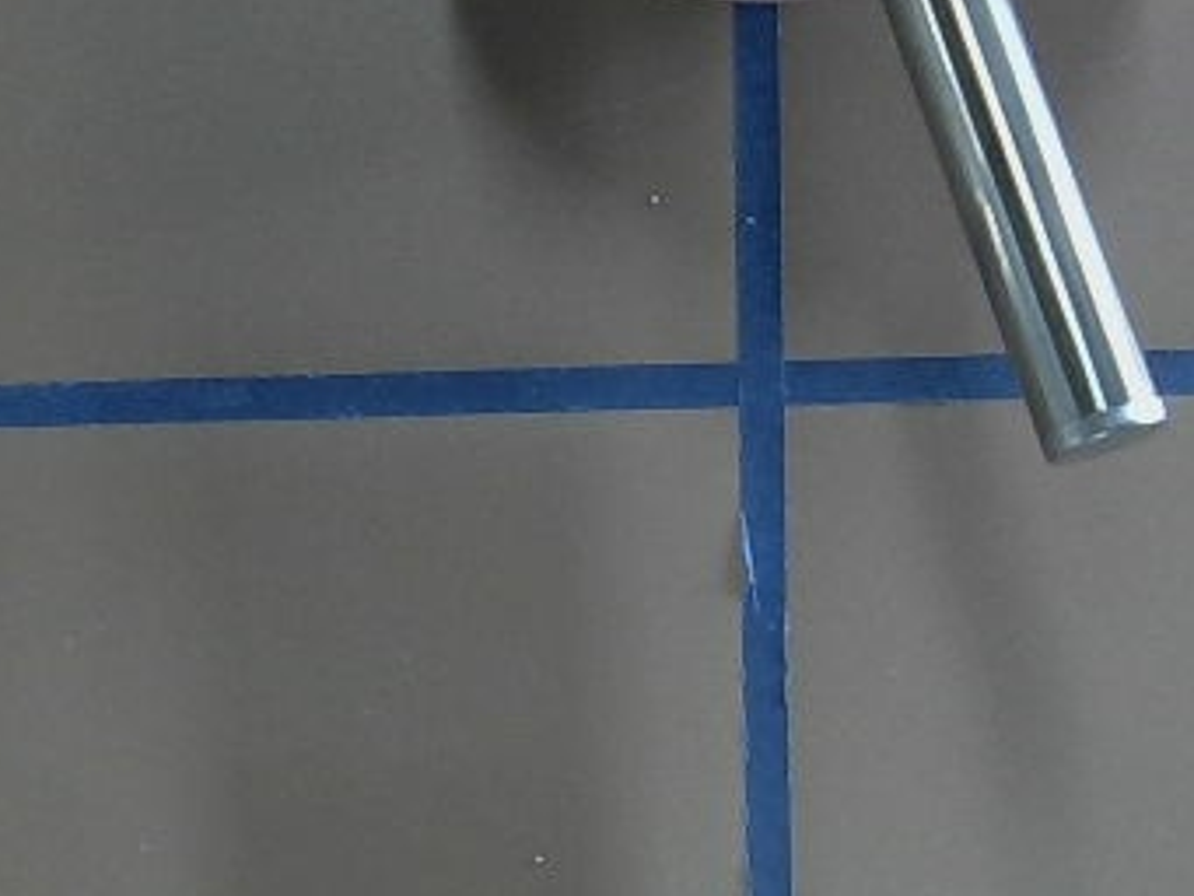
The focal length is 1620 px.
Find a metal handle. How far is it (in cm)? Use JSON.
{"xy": [1006, 162], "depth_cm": 24.3}
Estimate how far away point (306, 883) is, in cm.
36.2
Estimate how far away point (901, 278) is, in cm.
35.2
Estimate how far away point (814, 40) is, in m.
0.35
